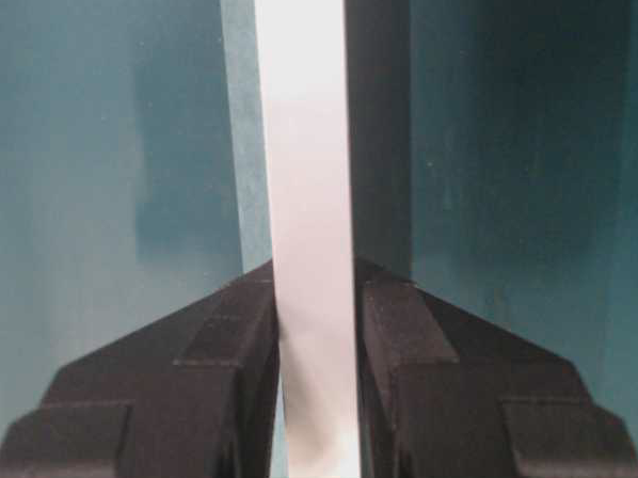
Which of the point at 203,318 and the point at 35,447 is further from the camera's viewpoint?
the point at 203,318

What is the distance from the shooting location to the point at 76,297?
0.544 feet

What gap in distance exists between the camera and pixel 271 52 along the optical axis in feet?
0.377

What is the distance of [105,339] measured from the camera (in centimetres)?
16.9

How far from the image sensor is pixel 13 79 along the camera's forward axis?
5.92 inches

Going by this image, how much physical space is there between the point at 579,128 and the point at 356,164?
49 mm

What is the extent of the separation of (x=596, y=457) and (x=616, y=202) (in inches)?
3.90

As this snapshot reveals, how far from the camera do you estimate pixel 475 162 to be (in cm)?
15.5

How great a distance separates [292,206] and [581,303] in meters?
0.082

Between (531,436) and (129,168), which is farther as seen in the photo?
(129,168)

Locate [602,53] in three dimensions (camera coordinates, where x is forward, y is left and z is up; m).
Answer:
(0.148, -0.060, 0.039)

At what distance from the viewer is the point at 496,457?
72 millimetres

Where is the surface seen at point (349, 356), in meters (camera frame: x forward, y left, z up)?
(0.131, -0.006, -0.022)

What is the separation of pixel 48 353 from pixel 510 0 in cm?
13.4

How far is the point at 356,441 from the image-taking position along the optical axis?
137mm

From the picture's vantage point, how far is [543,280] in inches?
6.42

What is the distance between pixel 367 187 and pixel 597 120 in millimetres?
52

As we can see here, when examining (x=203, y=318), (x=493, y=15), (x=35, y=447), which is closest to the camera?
(x=35, y=447)

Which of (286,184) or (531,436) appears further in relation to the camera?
(286,184)

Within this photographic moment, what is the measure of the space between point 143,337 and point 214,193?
0.204ft

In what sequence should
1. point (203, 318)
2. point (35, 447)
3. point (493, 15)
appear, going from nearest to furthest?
point (35, 447) < point (203, 318) < point (493, 15)

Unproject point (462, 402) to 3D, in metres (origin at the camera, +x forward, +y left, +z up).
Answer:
(0.079, -0.016, -0.019)

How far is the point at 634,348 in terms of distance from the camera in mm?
167
